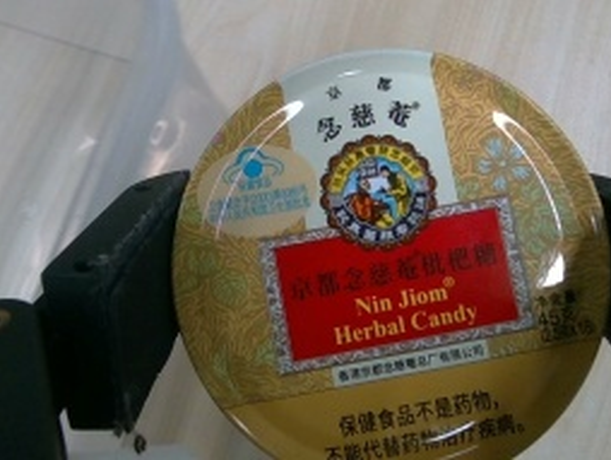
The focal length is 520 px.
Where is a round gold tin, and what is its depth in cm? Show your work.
Position in the image: (393, 254)
Edges: (174, 257), (607, 251)
Span in the image = sqrt((607 - 174)^2 + (257 - 251)^2) = 433 px
Physical span ≈ 6.7 cm
Distance from the camera = focal length * physical span / span in the image = 520 * 6.7 / 433 = 8.0 cm
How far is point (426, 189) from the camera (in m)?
0.08
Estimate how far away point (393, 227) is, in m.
0.08
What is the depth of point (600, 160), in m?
0.22
